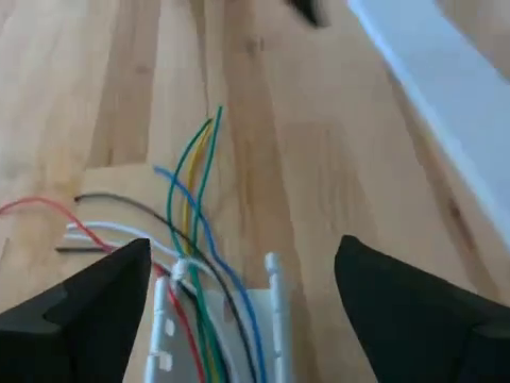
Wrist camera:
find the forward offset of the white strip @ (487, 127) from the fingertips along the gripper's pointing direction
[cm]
11
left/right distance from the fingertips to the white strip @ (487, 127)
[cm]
right by 15
